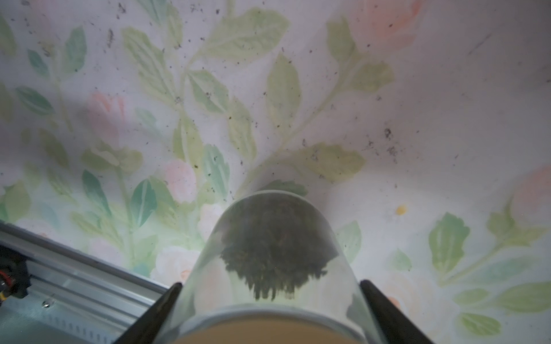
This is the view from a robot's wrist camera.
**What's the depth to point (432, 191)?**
14.4 cm

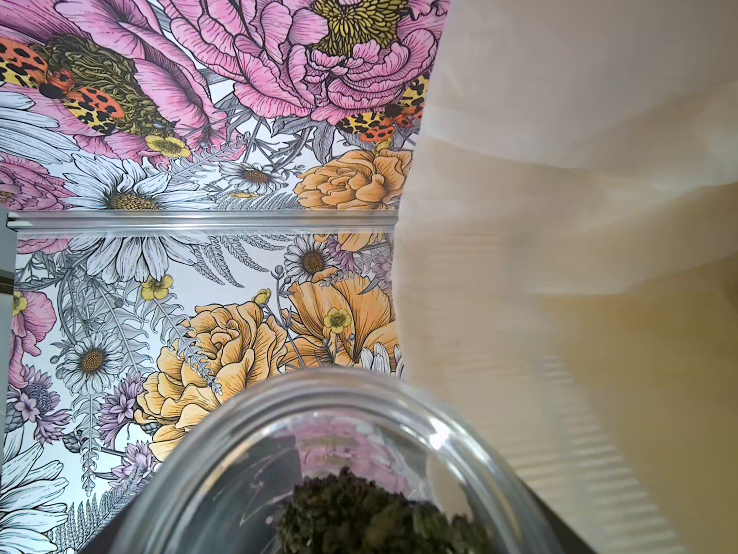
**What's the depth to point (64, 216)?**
61.1 cm

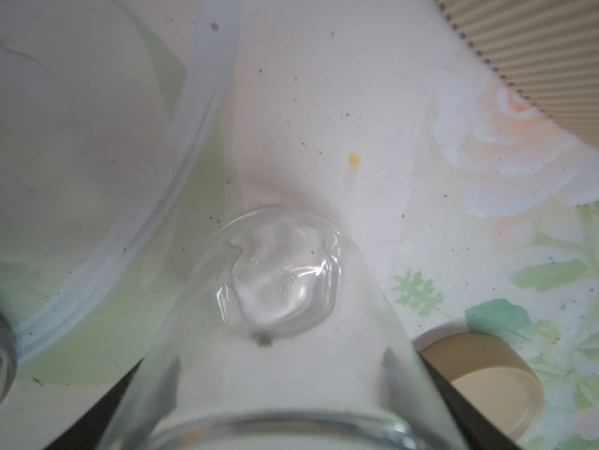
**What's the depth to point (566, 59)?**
8.5 cm

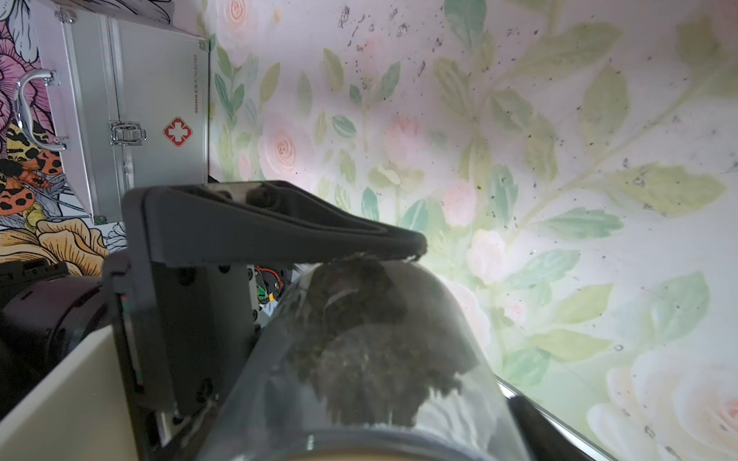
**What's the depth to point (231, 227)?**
9.7 cm

